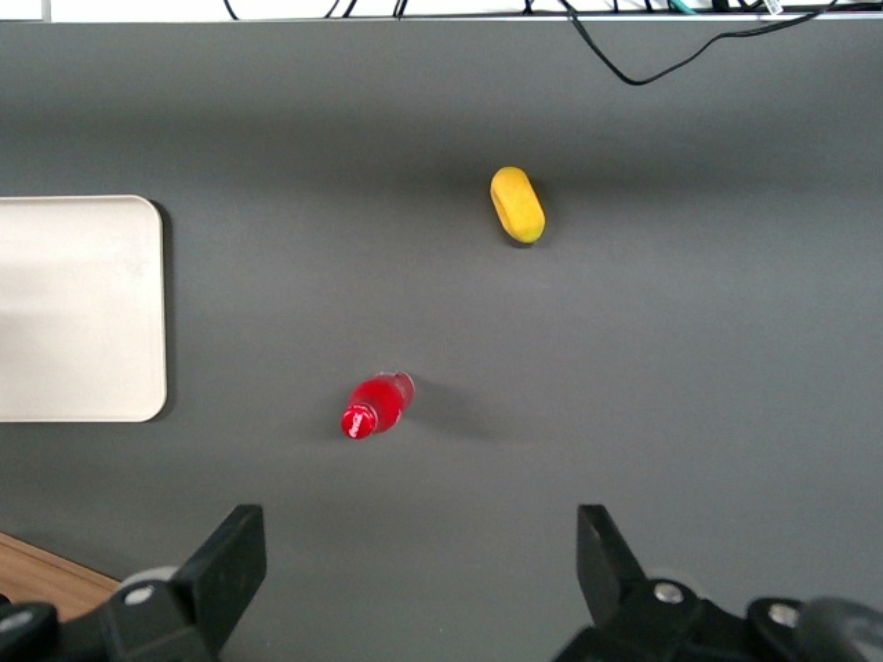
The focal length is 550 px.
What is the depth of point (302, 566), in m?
0.664
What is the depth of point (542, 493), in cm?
63.3
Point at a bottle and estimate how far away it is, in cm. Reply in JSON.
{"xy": [377, 406], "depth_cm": 50.1}
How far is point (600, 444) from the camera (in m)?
0.624
